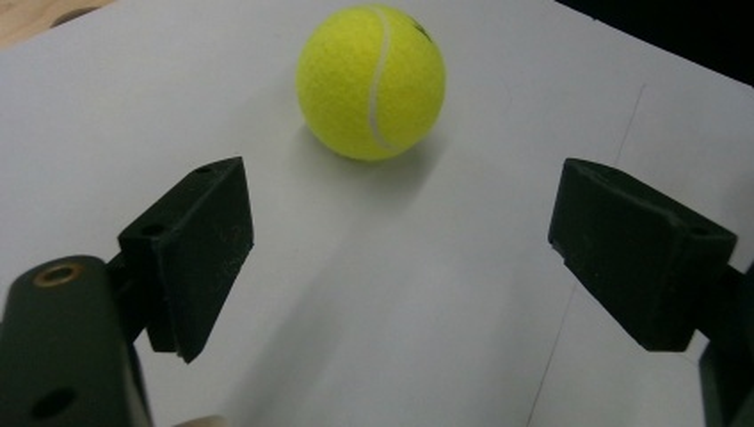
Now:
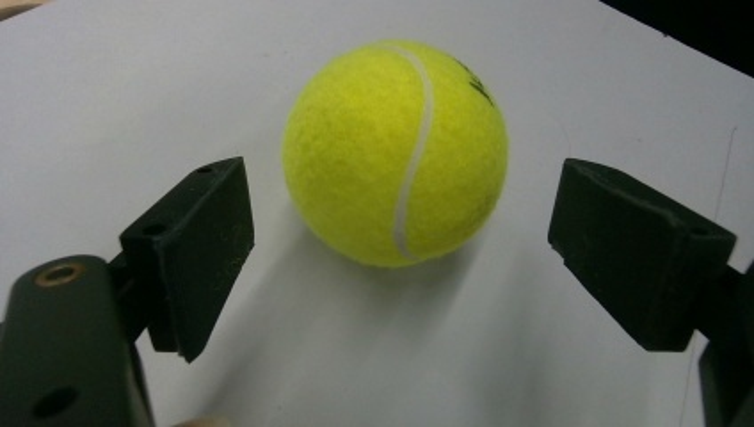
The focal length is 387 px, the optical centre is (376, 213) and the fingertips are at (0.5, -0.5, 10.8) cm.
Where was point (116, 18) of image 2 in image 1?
[163, 13]
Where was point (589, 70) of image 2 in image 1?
[529, 45]
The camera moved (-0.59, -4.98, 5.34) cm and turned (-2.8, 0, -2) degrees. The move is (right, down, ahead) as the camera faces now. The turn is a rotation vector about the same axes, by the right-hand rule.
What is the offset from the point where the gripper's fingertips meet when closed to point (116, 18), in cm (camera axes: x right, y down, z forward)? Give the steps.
Same point in image 1: (163, 13)
Lens distortion: small
With the camera's turn undone = (163, 13) rotated by (2.8, 0, 2) degrees = (165, -19)
Disparity in x = 165 − 116 = 49 px
Pixels from centre = 165 − 376 = -211 px
Depth = (focal length × move right − pixels from centre × move ahead) ÷ disparity = (387 × (-0.59) − (-211) × 5.34) ÷ 49 = (-228.33 − (-1126.74)) ÷ 49 = 898.41 ÷ 49 = 18.3 cm
Right of the camera ≈ -12.4 cm
Down from the camera ≈ -9.3 cm
Offset = (right, down, depth) − fingertips = (-12.4, -9.3, 18.3) − (0.5, -0.5, 10.8) = (-12.9, -8.8, 7.5) cm
Is that point where the fingertips would close? no
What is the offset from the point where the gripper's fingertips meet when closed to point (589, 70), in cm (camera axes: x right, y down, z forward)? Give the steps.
Same point in image 1: (529, 45)
Lens distortion: small
With the camera's turn undone = (529, 45) rotated by (2.8, 0, 2) degrees = (539, 28)
Disparity in x = 539 − 589 = -50 px
Pixels from centre = 539 − 376 = 163 px
Depth = (focal length × move right − pixels from centre × move ahead) ÷ disparity = (387 × (-0.59) − 163 × 5.34) ÷ (-50) = (-228.33 − 870.42) ÷ (-50) = -1098.75 ÷ (-50) = 22.0 cm
Right of the camera = (x − centre x) × depth ÷ focal length = (589 − 376) × 22.0 ÷ 387 = 12.1 cm
Down from the camera = (y − centre y) × depth ÷ focal length = (70 − 213) × 22.0 ÷ 387 = -8.1 cm
Offset = (right, down, depth) − fingertips = (12.1, -8.1, 22.0) − (0.5, -0.5, 10.8) = (11.6, -7.6, 11.2) cm
Is that point where the fingertips would close? no
